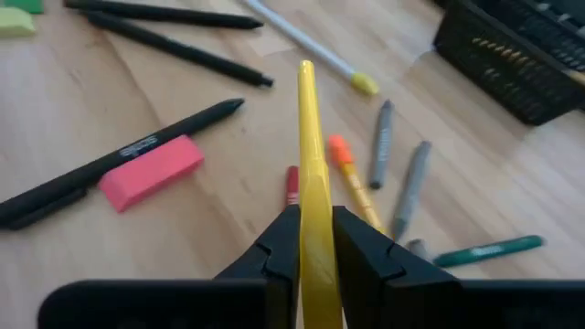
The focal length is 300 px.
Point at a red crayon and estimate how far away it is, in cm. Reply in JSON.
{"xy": [291, 188], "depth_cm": 16.8}
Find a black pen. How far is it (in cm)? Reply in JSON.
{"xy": [31, 206], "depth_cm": 12.8}
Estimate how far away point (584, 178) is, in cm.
25.1
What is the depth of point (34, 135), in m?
0.154
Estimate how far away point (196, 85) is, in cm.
20.3
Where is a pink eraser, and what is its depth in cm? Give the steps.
Location: (131, 182)
Opposite edges: (106, 196), (195, 145)
Size in the image = sqrt((195 - 106)^2 + (196 - 145)^2) = 103 px
Physical size ≈ 5.0 cm
Distance = focal length * physical size / size in the image = 300 * 5.0 / 103 = 14.6 cm
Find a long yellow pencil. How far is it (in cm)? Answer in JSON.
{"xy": [320, 291], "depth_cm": 8.0}
